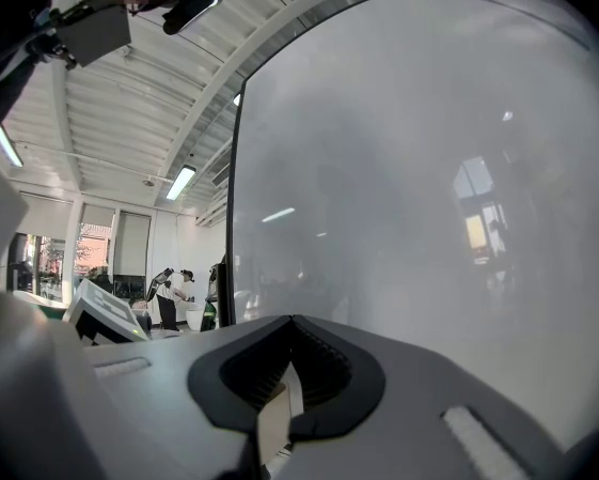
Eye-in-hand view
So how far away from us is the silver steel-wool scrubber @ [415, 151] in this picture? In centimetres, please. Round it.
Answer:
not in the image
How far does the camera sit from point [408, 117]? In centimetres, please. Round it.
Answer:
12
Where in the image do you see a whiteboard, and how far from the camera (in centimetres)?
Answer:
[429, 179], 11 centimetres
